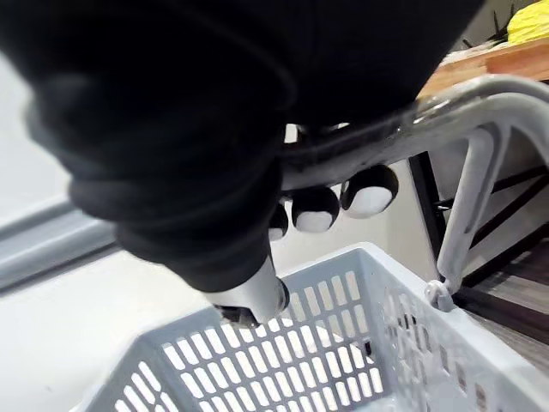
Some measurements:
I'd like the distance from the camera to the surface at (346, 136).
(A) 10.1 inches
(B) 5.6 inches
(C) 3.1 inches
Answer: (C)
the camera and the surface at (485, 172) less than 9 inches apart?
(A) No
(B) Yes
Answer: (B)
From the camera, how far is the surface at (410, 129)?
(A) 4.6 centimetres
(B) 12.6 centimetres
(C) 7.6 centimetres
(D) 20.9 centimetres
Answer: (C)
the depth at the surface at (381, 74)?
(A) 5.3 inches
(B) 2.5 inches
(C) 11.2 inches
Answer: (B)
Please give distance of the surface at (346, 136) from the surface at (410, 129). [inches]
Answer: 0.7 inches.
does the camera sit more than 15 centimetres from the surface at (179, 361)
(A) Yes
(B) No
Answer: (A)
